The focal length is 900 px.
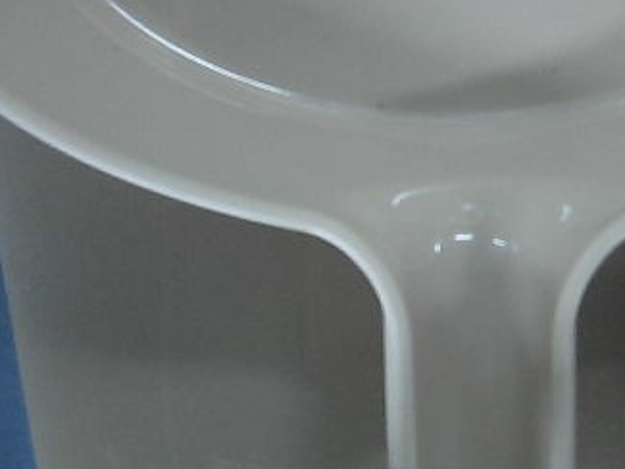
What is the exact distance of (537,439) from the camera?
145 millimetres

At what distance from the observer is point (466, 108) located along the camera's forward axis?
0.20 m

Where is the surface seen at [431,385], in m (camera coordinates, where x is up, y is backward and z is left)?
(-0.026, -0.151, -0.020)

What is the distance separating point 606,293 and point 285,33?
0.09 meters

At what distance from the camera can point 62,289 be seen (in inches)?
8.35

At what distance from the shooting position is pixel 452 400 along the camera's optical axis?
0.495 feet

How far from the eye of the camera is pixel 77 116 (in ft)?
0.52

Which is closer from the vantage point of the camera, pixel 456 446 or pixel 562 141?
pixel 456 446

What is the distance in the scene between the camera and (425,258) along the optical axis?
6.07 inches

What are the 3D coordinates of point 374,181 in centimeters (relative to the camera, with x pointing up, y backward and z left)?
(1.0, -16.4, -1.1)

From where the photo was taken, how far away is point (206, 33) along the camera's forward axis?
0.20 meters

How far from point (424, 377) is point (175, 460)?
0.09 metres

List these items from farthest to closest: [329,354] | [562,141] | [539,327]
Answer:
[329,354]
[562,141]
[539,327]

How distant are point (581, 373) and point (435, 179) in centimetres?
7.5

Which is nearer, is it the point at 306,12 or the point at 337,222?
the point at 337,222

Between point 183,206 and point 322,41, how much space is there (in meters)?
0.05

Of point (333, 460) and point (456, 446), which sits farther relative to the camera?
point (333, 460)

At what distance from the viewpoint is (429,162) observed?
0.562 feet

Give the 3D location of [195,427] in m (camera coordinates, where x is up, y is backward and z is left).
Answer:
(-0.046, -0.216, 0.028)

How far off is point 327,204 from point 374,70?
0.171ft

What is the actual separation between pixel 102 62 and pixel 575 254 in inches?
3.91

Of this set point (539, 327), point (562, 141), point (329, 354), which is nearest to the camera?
point (539, 327)

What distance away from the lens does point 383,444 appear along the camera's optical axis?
8.38 inches
